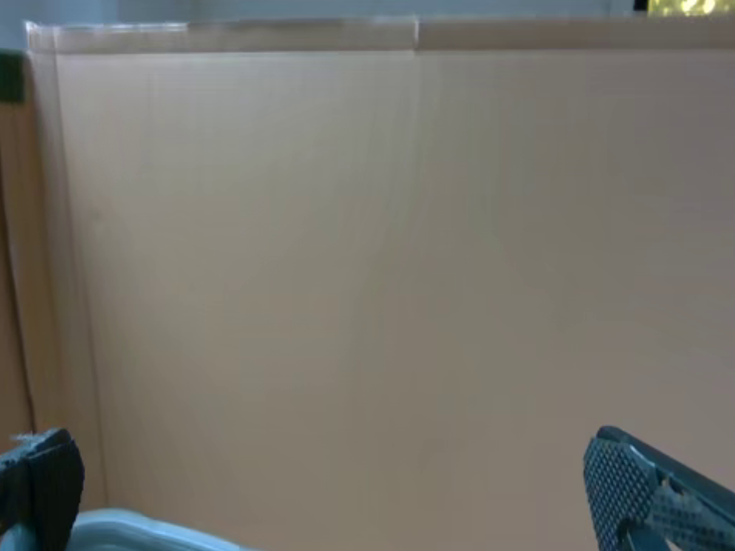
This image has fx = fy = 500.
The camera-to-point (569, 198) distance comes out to 54.6 centimetres.
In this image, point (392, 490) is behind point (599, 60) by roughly 16.0 centimetres.
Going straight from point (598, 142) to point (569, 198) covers 6.2 centimetres.
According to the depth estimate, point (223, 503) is 74.4 centimetres from the camera.
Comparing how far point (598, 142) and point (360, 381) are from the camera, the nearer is point (598, 142).
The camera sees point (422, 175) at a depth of 57.3 centimetres.
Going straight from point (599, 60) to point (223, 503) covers 75.7 centimetres.
